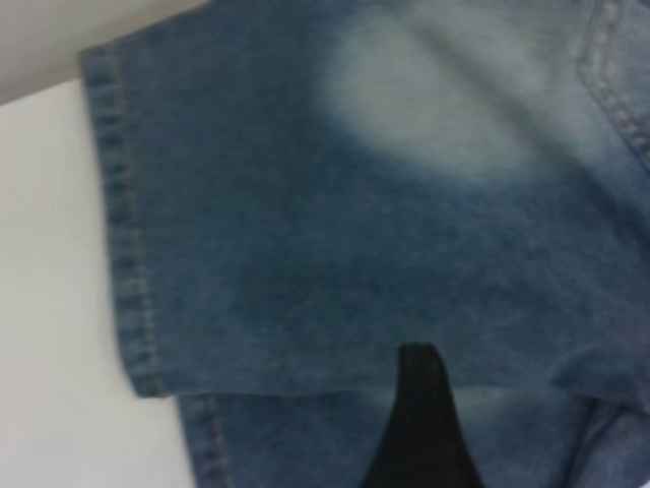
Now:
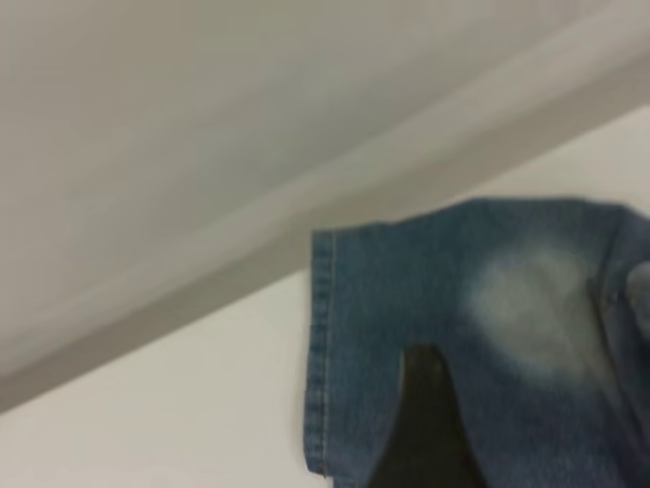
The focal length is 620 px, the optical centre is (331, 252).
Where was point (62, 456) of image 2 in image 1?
out of view
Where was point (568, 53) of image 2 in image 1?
out of view
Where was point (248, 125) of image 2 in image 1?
out of view
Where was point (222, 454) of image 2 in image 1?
out of view
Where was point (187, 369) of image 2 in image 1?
out of view
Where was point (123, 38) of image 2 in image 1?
out of view
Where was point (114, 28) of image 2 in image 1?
out of view
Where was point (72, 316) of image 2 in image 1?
out of view
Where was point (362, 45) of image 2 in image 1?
out of view
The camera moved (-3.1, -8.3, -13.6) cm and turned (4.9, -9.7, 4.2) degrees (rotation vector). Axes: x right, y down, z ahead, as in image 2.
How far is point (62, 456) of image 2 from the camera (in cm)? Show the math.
Same point in image 1: out of view, so can't triangulate
Depth by eye ~ 48.7 cm
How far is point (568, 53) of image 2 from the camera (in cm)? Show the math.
Same point in image 1: out of view, so can't triangulate
Depth by eye ~ 47.0 cm
